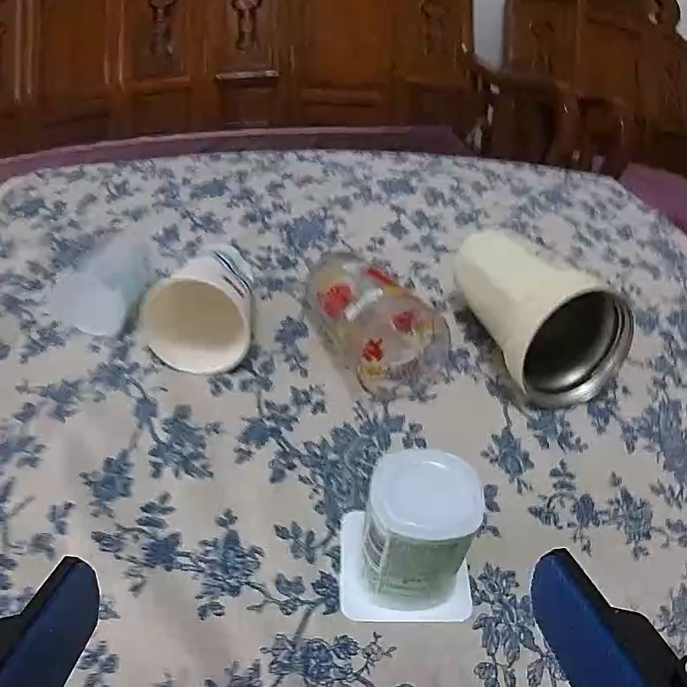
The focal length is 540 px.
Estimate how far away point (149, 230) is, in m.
0.53
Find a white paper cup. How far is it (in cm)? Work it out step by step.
Position in the image: (197, 314)
Endpoints: (142, 309), (252, 309)
Size in the image = 252 - 142 = 110 px
True size ≈ 7.2 cm
Depth = focal length * true size / size in the image = 540 * 7.2 / 110 = 35.3 cm
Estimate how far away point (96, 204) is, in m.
0.59
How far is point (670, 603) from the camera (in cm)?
23.4
